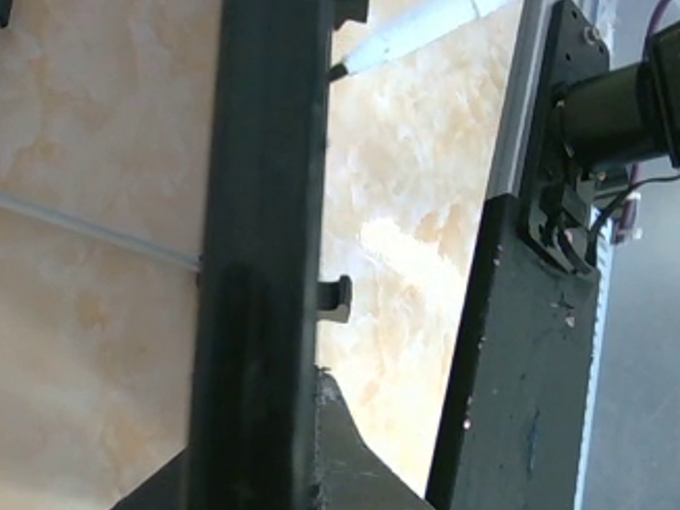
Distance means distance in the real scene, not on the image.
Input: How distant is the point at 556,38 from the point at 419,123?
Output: Approximately 172 millimeters
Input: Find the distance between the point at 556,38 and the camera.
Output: Approximately 575 millimeters
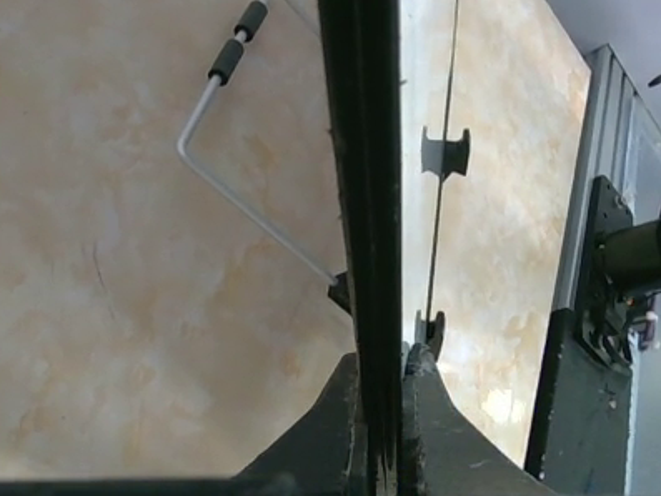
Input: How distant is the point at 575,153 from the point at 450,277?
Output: Approximately 273 millimeters
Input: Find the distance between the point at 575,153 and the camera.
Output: Approximately 628 millimeters
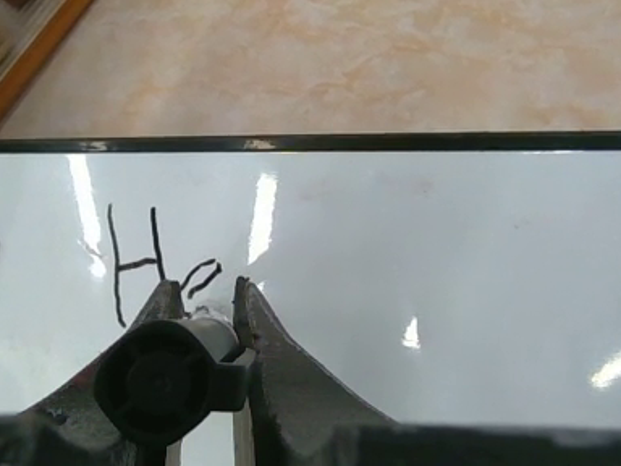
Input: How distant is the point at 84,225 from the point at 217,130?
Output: Approximately 256 millimeters
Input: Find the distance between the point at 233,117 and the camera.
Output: Approximately 477 millimeters
